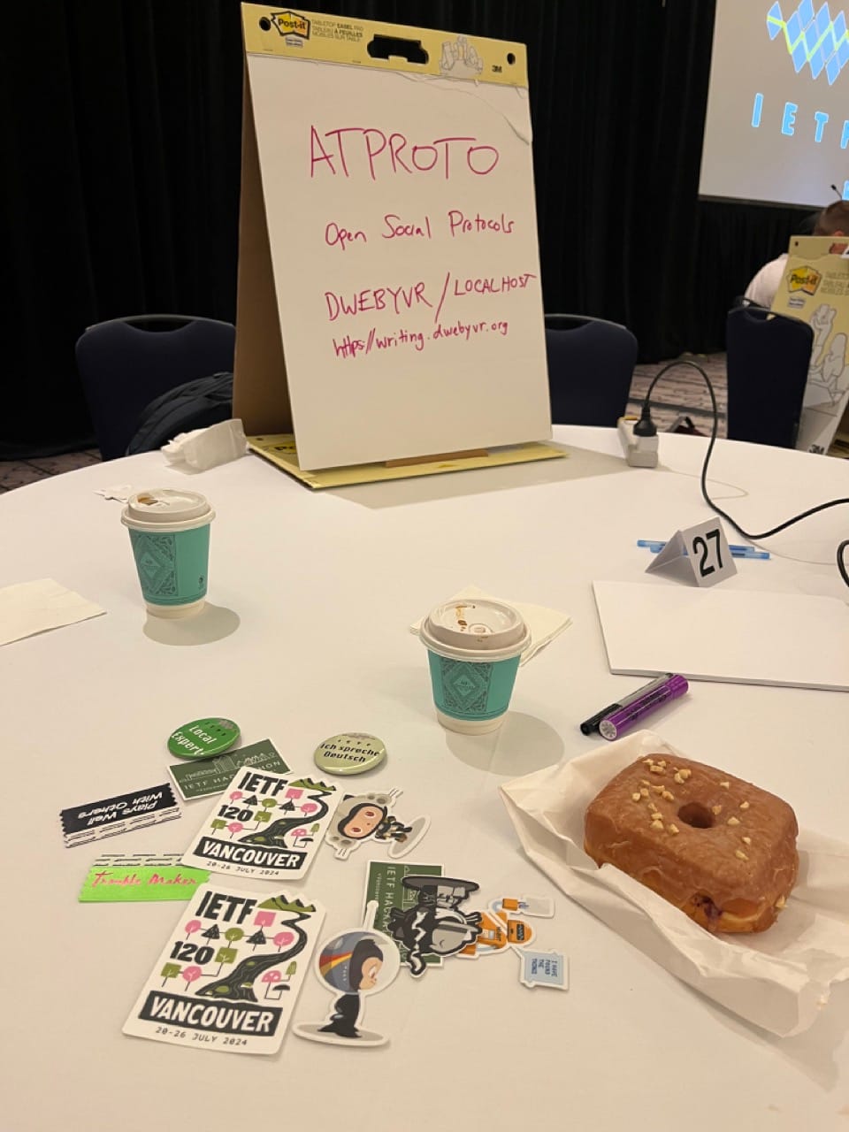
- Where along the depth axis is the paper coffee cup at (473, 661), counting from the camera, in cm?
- 86.2 cm
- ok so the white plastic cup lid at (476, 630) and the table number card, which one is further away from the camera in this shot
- The table number card
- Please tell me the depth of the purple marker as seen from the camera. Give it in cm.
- 92.7 cm
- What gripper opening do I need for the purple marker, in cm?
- 1.4 cm
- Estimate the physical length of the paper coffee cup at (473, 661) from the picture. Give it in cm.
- 10.2 cm
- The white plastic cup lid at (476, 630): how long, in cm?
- 8.1 cm
